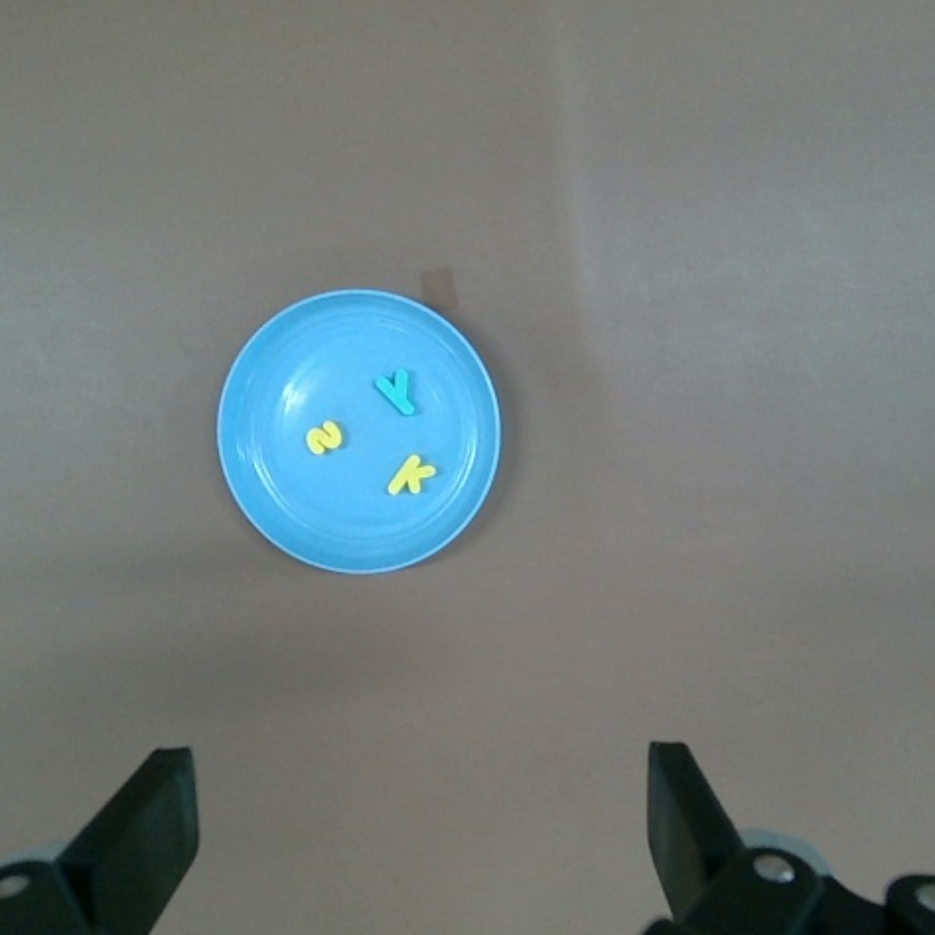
how far forward must the claw go to be level with the blue plate located at column 363, row 361
(in mm) Answer in JSON.
Answer:
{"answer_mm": 393}
Exercise: find the lateral displacement from the fingertips to the blue plate located at column 363, row 361. (in mm) Answer in JSON. Count right as positive.
Answer:
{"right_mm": -69}
